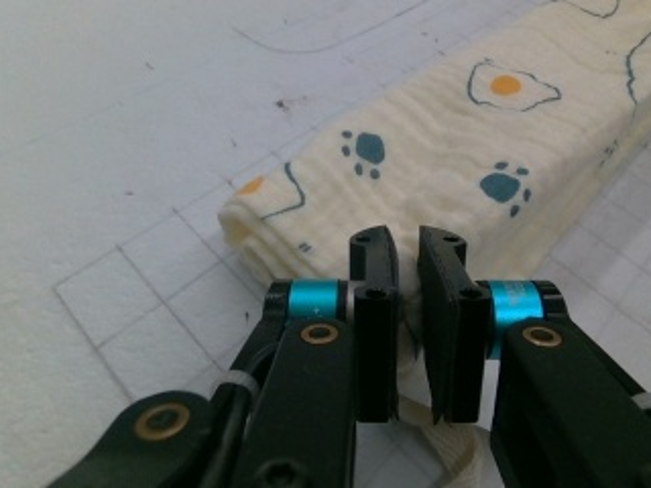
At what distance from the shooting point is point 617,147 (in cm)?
15.5

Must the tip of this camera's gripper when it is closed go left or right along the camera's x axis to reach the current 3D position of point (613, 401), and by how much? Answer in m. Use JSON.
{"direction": "right", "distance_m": 0.017}

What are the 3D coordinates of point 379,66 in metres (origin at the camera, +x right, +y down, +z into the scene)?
(0.024, -0.078, 0.192)

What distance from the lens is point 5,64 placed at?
0.592 feet

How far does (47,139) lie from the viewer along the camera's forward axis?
0.525 feet

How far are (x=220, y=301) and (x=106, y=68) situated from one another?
0.12 metres

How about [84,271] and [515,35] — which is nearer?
[84,271]

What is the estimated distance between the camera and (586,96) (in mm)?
153

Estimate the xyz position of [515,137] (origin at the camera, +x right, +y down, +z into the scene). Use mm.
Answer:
(60, -34, 135)

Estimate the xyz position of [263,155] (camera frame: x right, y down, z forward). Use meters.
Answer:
(-0.022, -0.032, 0.161)

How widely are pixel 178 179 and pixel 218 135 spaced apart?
0.02 metres

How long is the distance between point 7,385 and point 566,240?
0.551 ft

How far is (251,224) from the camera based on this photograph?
0.11 metres

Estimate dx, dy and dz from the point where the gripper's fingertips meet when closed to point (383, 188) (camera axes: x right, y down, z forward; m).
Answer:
(-0.002, -0.023, 0.011)

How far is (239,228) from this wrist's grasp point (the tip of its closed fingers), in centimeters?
4.2

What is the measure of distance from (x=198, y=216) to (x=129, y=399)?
2.26 inches

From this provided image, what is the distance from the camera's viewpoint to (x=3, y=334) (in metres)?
0.12

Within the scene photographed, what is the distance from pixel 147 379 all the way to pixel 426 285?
0.08 meters

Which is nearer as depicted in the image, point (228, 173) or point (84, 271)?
point (84, 271)

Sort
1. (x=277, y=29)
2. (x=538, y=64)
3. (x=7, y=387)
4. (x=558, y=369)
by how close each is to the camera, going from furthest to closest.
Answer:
(x=277, y=29)
(x=538, y=64)
(x=7, y=387)
(x=558, y=369)

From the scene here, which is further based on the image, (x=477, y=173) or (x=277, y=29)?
(x=277, y=29)

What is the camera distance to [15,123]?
6.45 inches

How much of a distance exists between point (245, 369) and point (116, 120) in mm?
132

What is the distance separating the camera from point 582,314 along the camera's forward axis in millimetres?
131

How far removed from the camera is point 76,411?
0.11 m

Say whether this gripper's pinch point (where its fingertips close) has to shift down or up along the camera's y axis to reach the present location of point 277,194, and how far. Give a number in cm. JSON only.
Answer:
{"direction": "up", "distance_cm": 2.0}

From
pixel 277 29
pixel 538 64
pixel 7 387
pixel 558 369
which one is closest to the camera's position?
pixel 558 369
